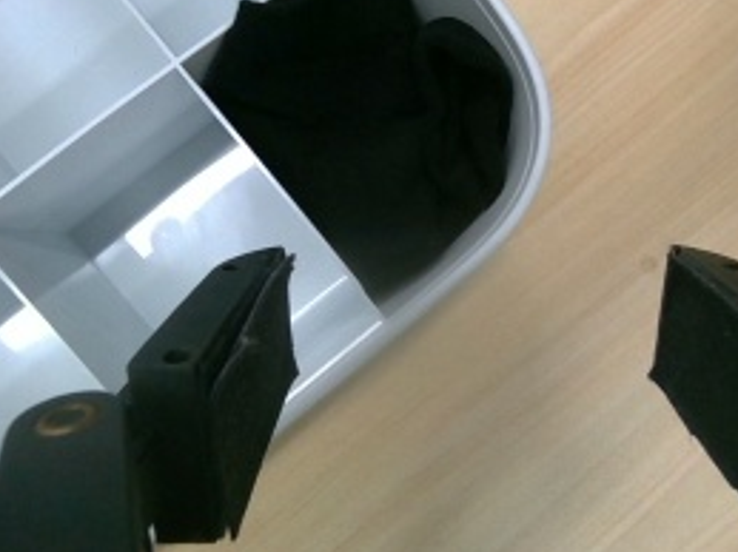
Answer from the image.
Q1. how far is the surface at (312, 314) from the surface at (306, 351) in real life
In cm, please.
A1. Roughly 1.3 centimeters in a straight line.

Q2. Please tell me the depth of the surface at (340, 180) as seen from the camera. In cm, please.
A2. About 16.0 centimeters from the camera.

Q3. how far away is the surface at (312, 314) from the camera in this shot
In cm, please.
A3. Maybe 20.5 centimeters.

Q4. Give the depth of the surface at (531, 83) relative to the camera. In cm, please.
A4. It's roughly 12.7 centimeters from the lens.

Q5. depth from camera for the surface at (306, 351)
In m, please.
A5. I'd estimate 0.198 meters.

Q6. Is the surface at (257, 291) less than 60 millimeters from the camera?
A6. Nope.

